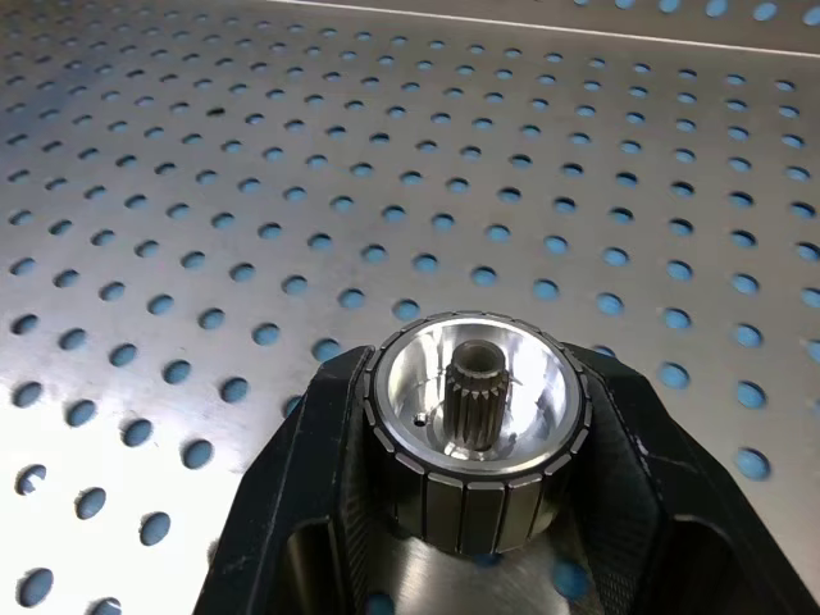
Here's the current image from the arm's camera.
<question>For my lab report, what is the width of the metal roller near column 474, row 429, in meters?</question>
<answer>0.032</answer>
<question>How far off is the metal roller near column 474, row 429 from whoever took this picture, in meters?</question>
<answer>0.081</answer>
